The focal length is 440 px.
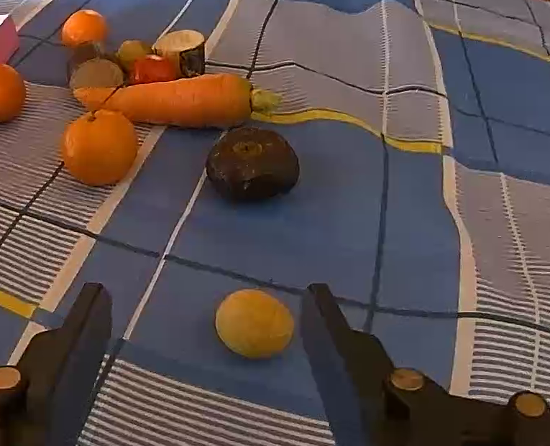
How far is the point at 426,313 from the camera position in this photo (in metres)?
0.179

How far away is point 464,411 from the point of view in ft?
0.250

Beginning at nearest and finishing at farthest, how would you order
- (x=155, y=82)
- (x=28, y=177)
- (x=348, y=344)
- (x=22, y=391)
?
(x=22, y=391), (x=348, y=344), (x=28, y=177), (x=155, y=82)

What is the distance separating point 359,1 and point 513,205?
0.218 metres

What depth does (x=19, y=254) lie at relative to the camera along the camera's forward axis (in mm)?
184

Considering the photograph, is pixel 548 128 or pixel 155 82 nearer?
pixel 155 82

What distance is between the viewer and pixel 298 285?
18.8 centimetres

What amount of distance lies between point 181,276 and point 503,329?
0.143m

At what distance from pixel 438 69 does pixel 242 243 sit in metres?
0.191

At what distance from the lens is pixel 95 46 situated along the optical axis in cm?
24.2

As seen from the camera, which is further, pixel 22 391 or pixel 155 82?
pixel 155 82

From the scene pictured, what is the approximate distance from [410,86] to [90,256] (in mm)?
219

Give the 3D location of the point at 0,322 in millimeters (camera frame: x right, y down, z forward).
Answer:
(-117, 47, 162)

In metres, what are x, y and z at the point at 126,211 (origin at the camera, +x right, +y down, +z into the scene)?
(-0.072, -0.005, 0.207)

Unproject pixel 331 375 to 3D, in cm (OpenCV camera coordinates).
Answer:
(1.3, 3.4, 9.3)

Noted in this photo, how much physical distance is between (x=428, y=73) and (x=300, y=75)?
3.48 inches

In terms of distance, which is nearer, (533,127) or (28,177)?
(28,177)

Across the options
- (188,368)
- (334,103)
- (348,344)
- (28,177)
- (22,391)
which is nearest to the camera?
(22,391)

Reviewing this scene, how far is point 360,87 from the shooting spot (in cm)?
27.7

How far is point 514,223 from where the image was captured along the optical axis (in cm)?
21.7

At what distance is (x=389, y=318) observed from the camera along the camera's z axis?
0.180 m

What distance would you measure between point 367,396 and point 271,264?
118 millimetres

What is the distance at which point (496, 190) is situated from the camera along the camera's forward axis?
0.232m
